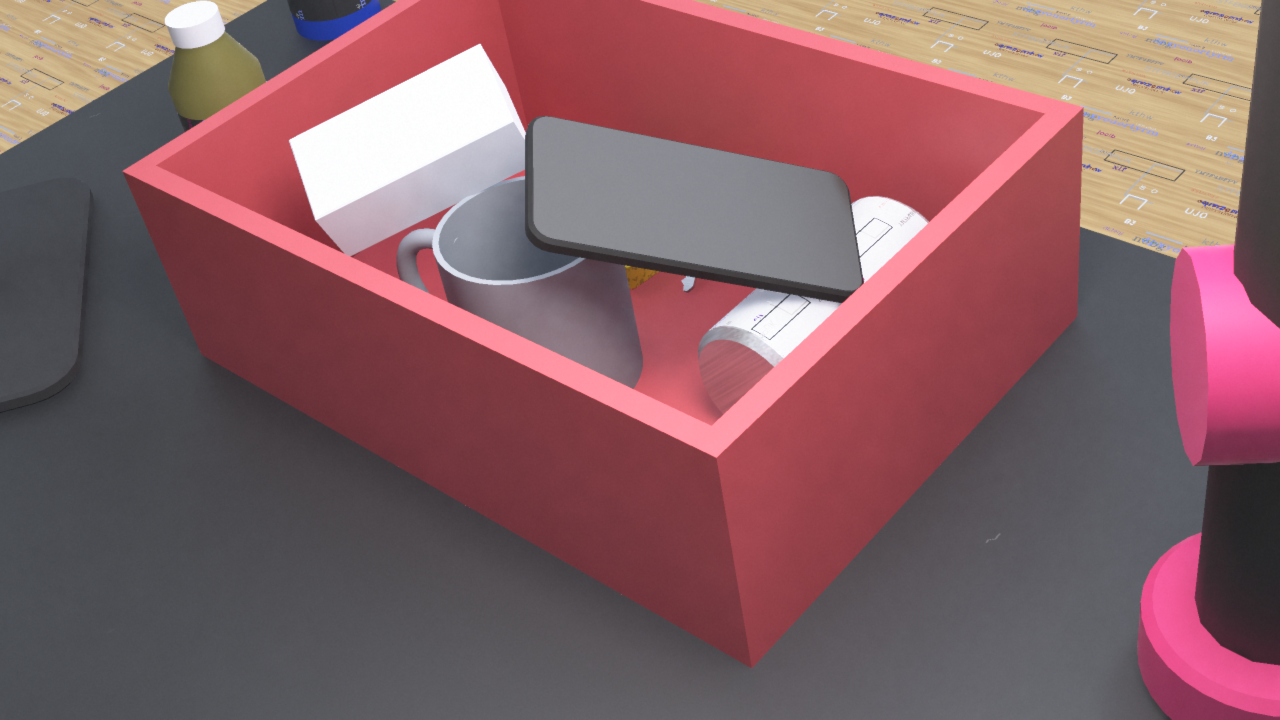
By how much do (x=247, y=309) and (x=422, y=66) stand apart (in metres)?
0.195

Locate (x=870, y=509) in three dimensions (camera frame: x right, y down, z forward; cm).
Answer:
(9.8, 6.4, 68.3)

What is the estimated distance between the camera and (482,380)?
66.2cm

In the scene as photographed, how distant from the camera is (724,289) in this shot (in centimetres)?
83.7

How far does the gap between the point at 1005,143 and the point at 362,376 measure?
0.315 meters

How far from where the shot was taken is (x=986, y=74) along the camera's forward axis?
222.3 centimetres

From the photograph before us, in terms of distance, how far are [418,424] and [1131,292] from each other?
1.165ft

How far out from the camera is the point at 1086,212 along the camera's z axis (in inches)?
76.88

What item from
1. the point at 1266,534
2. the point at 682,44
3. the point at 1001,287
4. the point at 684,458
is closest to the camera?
the point at 1266,534

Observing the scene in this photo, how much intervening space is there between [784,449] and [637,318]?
235 millimetres

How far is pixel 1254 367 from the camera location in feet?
1.578

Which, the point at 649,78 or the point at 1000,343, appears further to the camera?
the point at 649,78

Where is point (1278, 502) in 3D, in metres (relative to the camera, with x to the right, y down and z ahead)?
(0.208, 0.046, 0.522)

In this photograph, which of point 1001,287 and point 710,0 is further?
point 710,0

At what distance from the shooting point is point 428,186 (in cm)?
75.9

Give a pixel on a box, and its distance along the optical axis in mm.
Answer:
(411,151), 751 mm

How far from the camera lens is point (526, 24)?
924mm

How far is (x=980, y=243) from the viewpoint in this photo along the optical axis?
67.5cm
